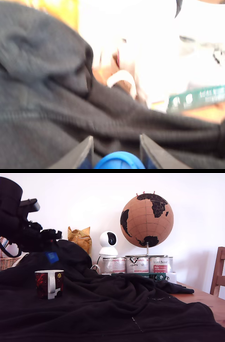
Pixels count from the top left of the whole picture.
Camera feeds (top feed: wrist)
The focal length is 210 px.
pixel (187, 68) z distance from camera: 14.9 in.
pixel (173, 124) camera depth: 12.7 in.
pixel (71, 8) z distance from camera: 14.7 in.
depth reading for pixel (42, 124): 11.7 in.
